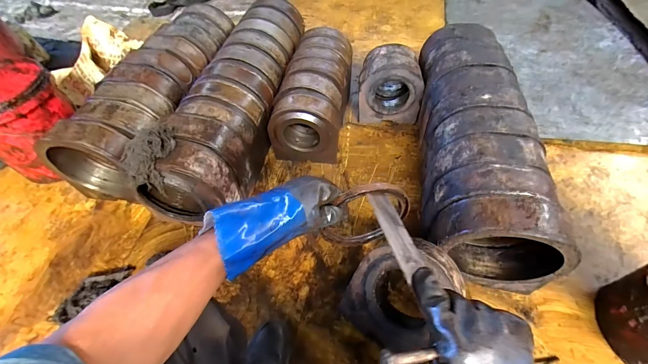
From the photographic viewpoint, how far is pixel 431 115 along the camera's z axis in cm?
99.1

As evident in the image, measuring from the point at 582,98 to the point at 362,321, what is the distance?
52.75 inches

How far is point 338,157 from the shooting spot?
45.55 inches

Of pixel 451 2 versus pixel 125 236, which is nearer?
pixel 125 236

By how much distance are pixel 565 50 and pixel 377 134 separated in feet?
3.899

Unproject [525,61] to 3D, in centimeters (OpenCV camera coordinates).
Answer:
(101.7, -60.9, 151.5)

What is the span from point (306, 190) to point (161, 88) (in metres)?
0.893

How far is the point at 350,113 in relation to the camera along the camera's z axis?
51.67 inches

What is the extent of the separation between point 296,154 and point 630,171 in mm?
1194

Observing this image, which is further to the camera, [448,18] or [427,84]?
[448,18]

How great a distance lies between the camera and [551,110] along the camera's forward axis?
4.102 ft

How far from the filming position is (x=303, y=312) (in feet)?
2.680

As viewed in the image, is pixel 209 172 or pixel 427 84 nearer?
pixel 209 172

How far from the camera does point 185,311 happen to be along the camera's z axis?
332mm

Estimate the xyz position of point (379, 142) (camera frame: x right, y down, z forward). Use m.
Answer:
(0.222, -0.160, 1.201)

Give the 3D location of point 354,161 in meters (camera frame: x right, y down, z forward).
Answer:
(0.117, -0.078, 1.145)

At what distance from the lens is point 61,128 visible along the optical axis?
0.864 m

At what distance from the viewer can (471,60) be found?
976mm

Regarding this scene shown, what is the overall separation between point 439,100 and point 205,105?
0.735 m

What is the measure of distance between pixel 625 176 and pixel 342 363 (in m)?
1.160

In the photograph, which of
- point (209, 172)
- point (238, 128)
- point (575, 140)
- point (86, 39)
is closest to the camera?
point (209, 172)

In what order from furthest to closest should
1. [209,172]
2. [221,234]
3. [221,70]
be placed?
1. [221,70]
2. [209,172]
3. [221,234]

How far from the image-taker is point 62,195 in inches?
42.17
